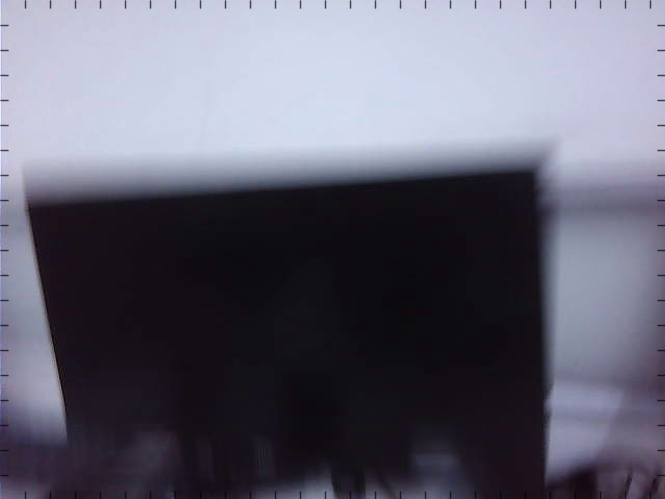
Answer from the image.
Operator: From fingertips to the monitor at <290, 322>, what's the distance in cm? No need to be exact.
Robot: 35cm
